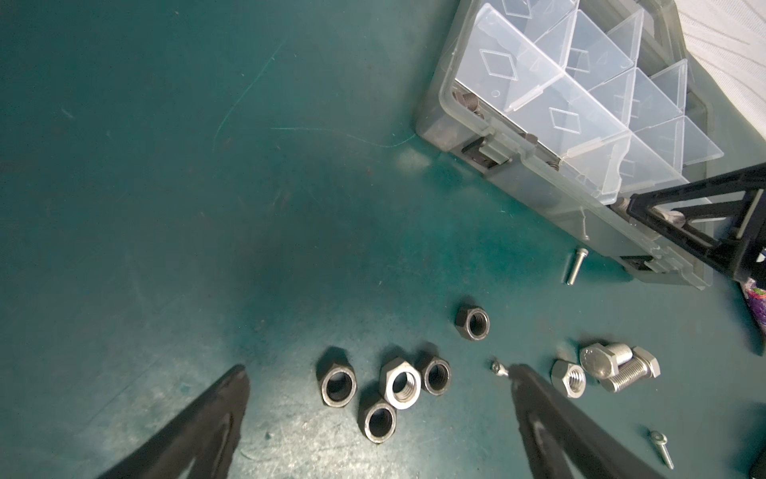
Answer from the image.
fingertip-to-silver bolt at [581, 253] lateral offset: Right 19.1 centimetres
fingertip-to-silver nut at [397, 370] lateral offset: Right 1.3 centimetres
fingertip-to-black nut at [472, 321] lateral offset: Right 7.0 centimetres
the silver nut at [397, 370] depth value: 16.4 centimetres
the silver bolt at [581, 253] distance from viewpoint: 25.0 centimetres
jaw tips to the black nut at [472, 321] forward along the gripper's axis: 8.6 centimetres
